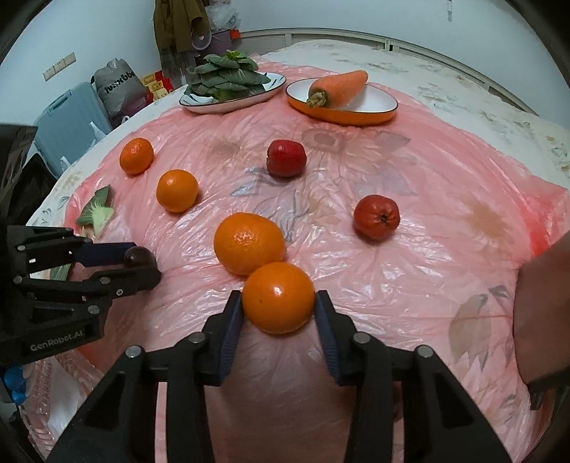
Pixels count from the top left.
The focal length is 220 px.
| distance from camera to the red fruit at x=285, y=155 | 17.0 centimeters |
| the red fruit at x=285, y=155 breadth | 3.3 centimeters |
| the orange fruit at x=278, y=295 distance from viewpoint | 10.2 centimeters |
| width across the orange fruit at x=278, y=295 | 3.7 centimeters |
